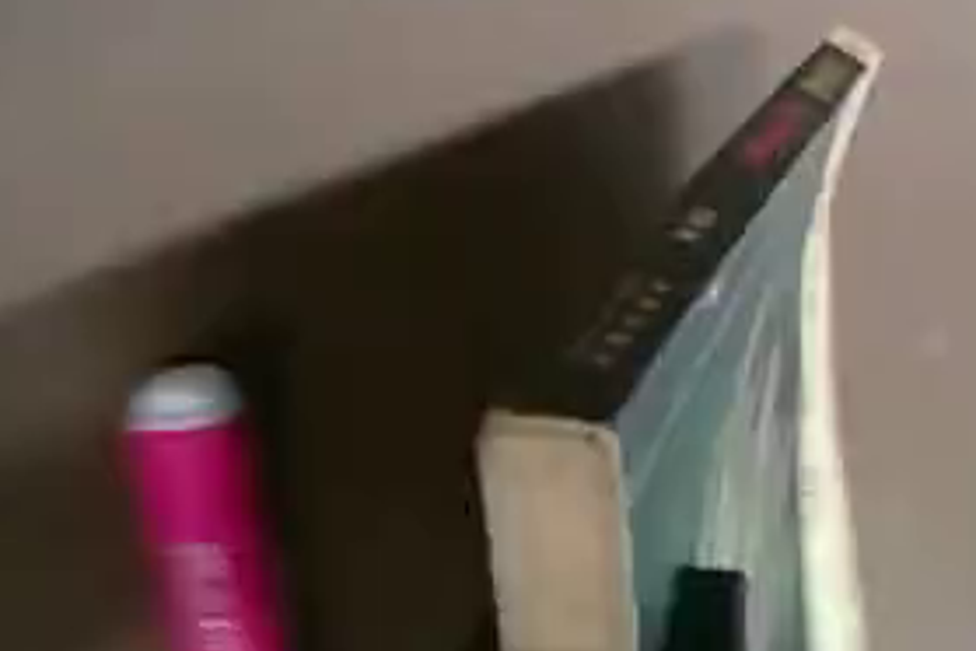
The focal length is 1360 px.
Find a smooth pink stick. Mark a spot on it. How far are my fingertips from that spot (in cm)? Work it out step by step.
Where the fingertips would meet: at (623, 638), depth ~ 15.6 cm
Smooth pink stick: at (215, 568), depth ~ 20.8 cm
Forward = object depth - fingertip depth = 20.8 - 15.6 = 5.2 cm
Right of the fingertips ~ -6.5 cm
Down from the fingertips ~ 0.6 cm
Straight-line distance = sqrt(forward**2 + right**2 + down**2) = sqrt(5.2**2 + (-6.5)**2 + 0.6**2) = 8.3 cm
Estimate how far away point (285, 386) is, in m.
0.229
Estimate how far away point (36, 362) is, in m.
0.192
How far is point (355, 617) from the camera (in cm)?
24.7
